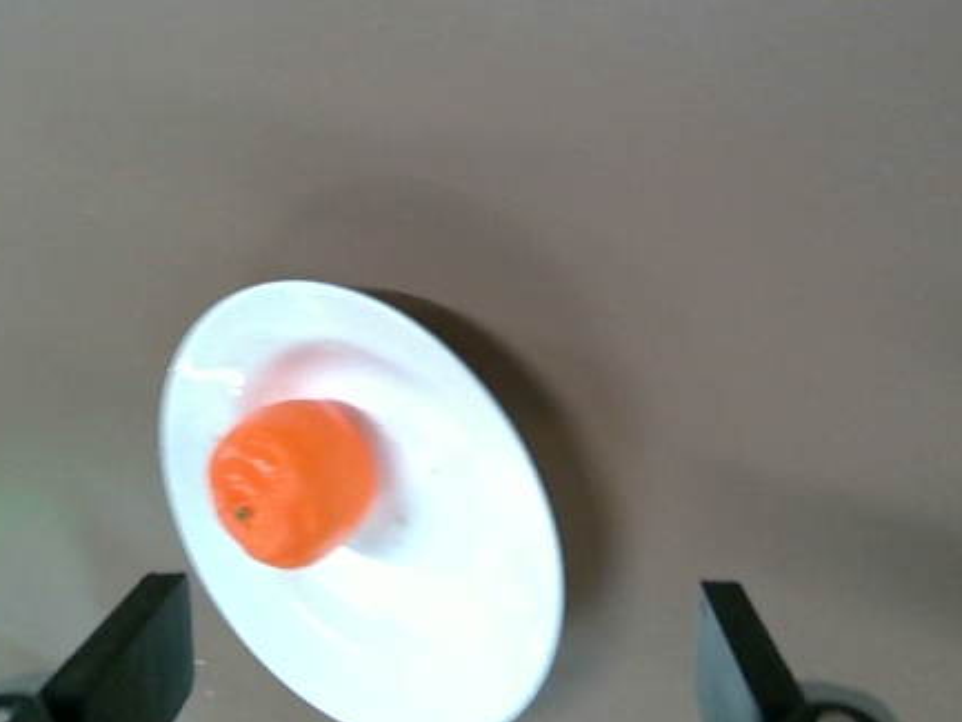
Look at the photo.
Is there more horizontal room between the orange at 292,472 and the right edge of the photo than between it and the left edge? Answer in JSON. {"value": "yes"}
If this photo were rotated 90 degrees counterclockwise, would the orange at 292,472 end up nearer the top or bottom? Answer in JSON. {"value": "bottom"}
